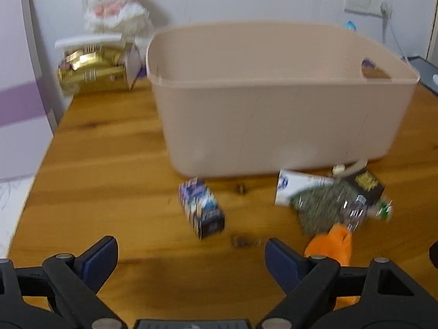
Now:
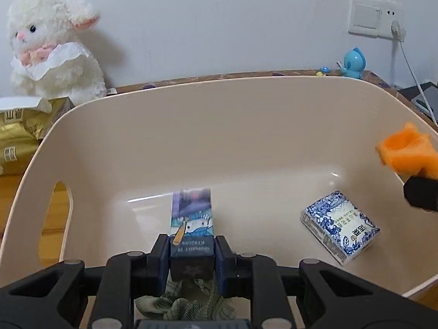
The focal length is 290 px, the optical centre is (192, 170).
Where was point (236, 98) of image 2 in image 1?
[262, 34]
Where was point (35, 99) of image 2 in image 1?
[116, 36]
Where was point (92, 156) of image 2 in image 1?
[170, 63]
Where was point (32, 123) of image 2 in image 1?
[110, 54]
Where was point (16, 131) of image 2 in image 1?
[94, 61]
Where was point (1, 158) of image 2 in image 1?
[81, 80]
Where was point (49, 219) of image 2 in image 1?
[127, 115]
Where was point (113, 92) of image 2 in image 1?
hidden
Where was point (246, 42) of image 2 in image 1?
[263, 14]
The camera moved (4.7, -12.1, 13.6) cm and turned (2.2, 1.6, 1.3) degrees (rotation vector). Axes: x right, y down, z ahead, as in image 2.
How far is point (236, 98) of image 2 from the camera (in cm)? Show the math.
Match in image 1: (262, 34)
Lens distortion: too large to triangulate
Estimated depth ≈ 25.5 cm
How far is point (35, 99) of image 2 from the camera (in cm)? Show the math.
Match in image 1: (116, 36)
Lens distortion: too large to triangulate
Estimated depth ≈ 30.9 cm
